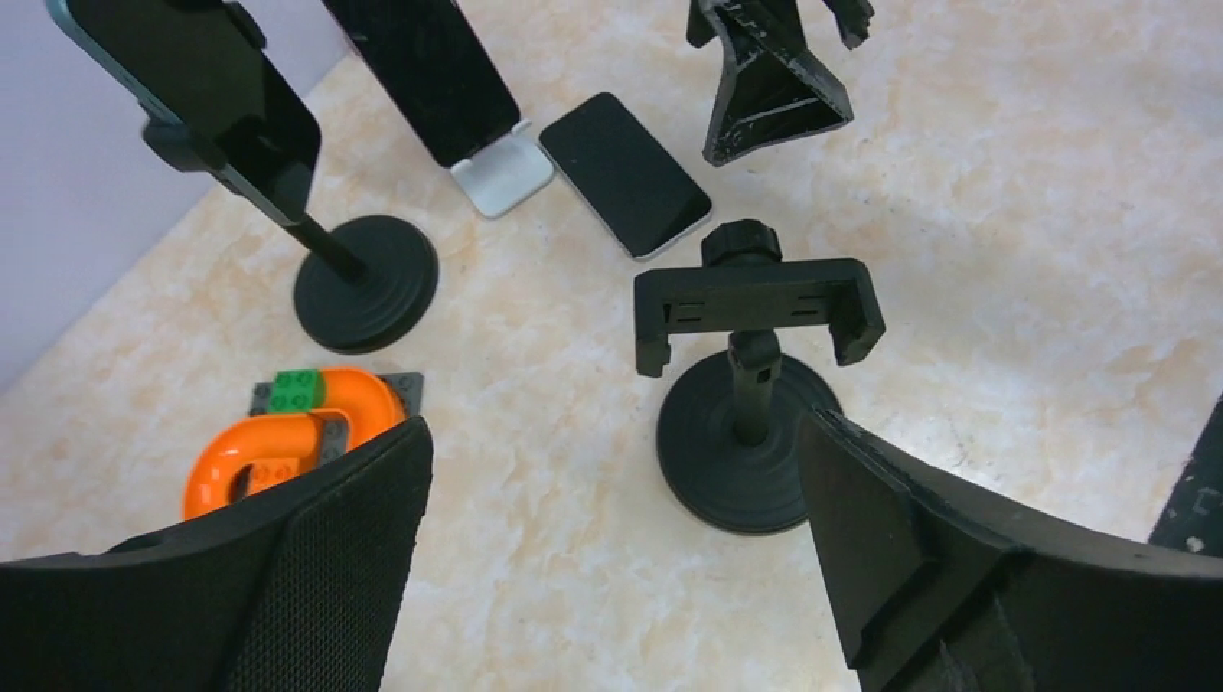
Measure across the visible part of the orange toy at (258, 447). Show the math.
True size ~ 14.1 cm
Opposite edges: (188, 483), (385, 385)
Apparent size = sqrt((385 - 188)**2 + (483 - 385)**2) = 220 px
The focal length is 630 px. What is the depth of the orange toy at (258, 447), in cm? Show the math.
Depth = focal length * true size / apparent size = 630 * 14.1 / 220 = 40.4 cm
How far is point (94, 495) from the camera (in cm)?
44.6
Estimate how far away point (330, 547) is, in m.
0.09
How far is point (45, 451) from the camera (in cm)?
47.0
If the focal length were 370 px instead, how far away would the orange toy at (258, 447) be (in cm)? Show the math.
Depth = focal length * true size / apparent size = 370 * 14.1 / 220 = 23.7 cm
